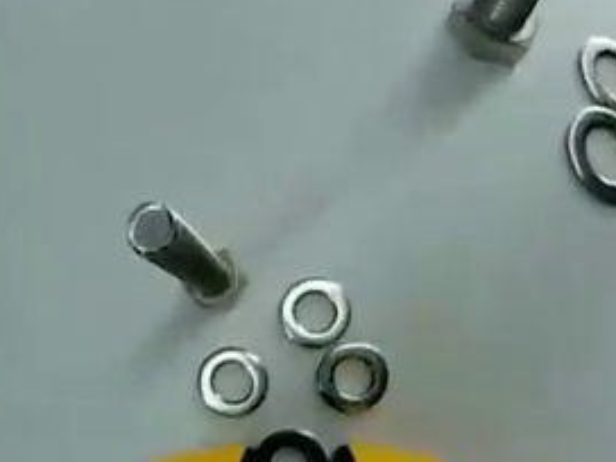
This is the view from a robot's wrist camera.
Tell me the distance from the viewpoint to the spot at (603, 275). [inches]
5.4 in
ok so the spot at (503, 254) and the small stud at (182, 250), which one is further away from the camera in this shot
the spot at (503, 254)
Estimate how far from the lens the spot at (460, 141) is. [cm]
14.6 cm
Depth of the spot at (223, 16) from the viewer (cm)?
15.6 cm
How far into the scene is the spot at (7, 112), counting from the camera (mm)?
147 mm
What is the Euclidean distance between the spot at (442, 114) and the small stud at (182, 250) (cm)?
10.1 cm
